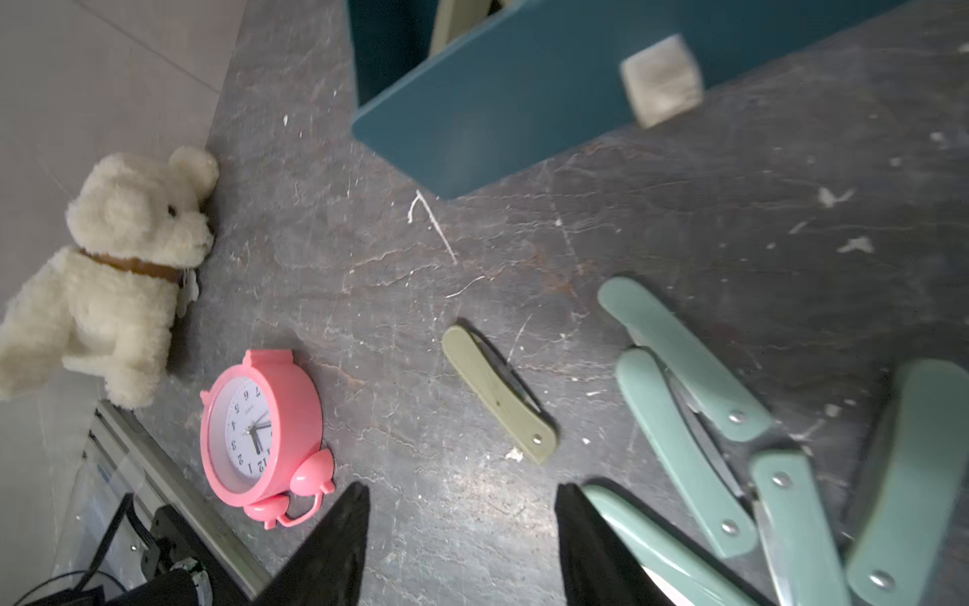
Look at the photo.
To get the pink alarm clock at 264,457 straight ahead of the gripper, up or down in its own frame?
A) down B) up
A
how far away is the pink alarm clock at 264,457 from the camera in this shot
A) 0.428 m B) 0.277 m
B
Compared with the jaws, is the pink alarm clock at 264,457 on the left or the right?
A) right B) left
B
